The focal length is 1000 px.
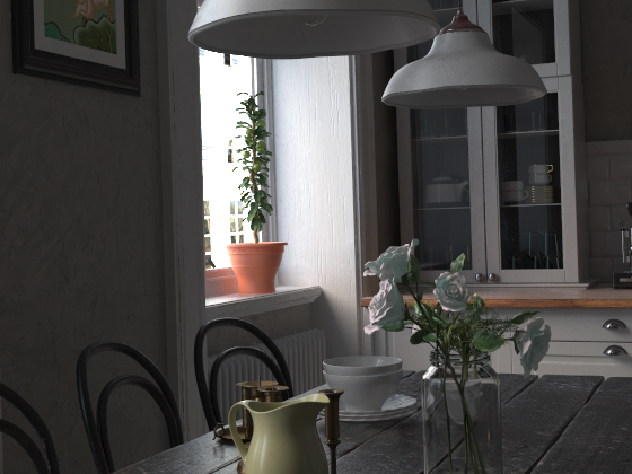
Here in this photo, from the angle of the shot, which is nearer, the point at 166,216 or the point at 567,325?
the point at 166,216

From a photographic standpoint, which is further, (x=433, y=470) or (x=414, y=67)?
(x=414, y=67)

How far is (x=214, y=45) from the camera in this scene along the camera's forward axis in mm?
1591

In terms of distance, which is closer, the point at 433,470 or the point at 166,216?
the point at 433,470

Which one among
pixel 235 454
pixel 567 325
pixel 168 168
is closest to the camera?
pixel 235 454

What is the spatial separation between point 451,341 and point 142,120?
1.37 meters

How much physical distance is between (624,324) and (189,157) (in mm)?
1892

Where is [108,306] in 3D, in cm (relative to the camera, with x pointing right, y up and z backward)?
(-54, -18, -260)

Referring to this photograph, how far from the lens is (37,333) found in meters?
2.33

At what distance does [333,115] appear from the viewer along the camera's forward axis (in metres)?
4.32

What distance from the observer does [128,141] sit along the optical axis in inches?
106

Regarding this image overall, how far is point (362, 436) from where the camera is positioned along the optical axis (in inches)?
82.7

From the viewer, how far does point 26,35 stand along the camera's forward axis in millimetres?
2285

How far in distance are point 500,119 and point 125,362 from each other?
2421 millimetres

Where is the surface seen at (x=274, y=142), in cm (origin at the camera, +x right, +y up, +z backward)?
(-18, 42, -443)

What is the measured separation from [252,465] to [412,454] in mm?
452

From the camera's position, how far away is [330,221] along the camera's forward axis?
433 cm

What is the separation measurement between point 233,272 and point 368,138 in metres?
0.87

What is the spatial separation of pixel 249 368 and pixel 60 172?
1395 millimetres

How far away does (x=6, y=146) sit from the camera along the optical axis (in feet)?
7.35

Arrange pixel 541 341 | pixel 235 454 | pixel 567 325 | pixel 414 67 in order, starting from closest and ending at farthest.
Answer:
pixel 541 341, pixel 235 454, pixel 414 67, pixel 567 325

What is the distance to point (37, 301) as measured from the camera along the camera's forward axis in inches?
91.9

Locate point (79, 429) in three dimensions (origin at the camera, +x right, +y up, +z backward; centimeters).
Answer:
(-59, -48, -247)
